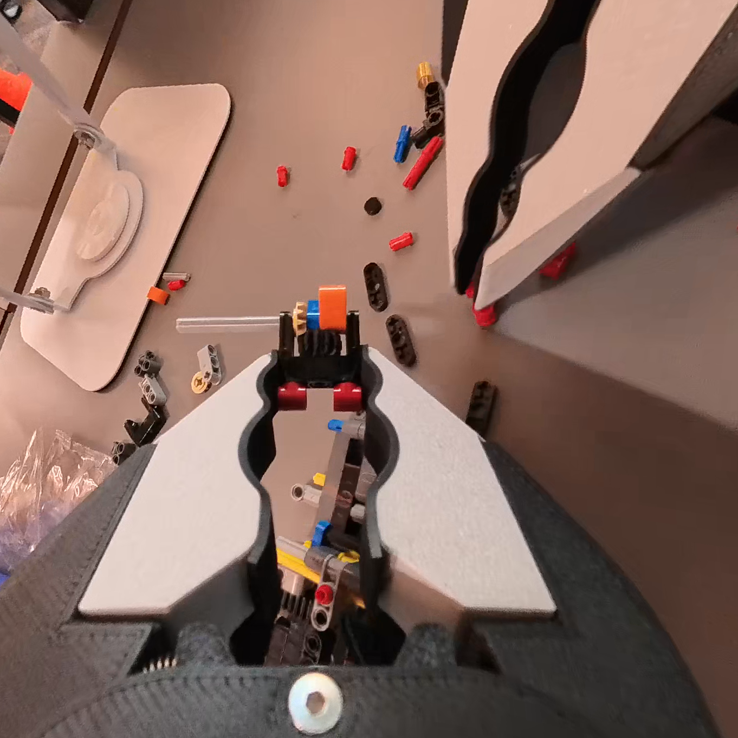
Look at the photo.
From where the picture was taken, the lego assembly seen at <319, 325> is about 13.1cm away.
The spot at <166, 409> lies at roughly 24.6cm from the camera.
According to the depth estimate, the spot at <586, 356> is 16.0cm from the camera.
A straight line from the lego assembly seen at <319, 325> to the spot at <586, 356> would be 9.3cm long.
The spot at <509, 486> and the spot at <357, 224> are 16.7cm apart.
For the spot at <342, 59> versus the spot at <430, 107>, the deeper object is the spot at <342, 59>.
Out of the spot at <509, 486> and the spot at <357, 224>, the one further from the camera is the spot at <357, 224>.
